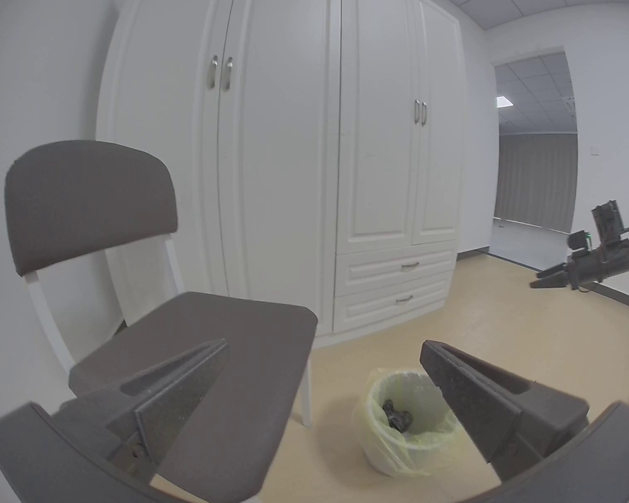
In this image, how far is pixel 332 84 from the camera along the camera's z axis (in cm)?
61.4

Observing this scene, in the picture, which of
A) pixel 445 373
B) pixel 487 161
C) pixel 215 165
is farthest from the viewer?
pixel 487 161

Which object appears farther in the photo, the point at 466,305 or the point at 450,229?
the point at 466,305

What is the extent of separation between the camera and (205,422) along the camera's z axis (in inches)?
7.95

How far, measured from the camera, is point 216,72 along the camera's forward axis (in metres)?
0.487

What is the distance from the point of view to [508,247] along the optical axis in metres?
2.419

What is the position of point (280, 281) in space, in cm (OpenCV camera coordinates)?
(-12.3, 10.8, 76.6)

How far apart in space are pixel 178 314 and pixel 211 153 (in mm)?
451

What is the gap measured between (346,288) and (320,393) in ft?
1.370

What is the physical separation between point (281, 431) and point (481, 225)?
2.757 metres

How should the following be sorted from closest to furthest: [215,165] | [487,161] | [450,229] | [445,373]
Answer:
[445,373]
[215,165]
[450,229]
[487,161]

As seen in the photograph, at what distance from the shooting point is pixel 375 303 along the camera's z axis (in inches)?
38.05

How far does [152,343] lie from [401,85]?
3.742 ft

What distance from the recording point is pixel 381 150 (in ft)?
2.477

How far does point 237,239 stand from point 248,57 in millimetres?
590

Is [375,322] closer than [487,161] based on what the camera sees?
Yes

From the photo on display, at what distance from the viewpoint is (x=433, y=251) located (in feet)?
3.349

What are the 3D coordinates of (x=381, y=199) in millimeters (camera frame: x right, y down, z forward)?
(269, -206, 819)

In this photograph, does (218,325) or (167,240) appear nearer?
(218,325)

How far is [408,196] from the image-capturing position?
863mm

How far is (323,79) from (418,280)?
100.1cm

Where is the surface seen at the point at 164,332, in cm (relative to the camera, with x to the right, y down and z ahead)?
(-28.8, 15.8, 35.4)

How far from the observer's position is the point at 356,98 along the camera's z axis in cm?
65.9
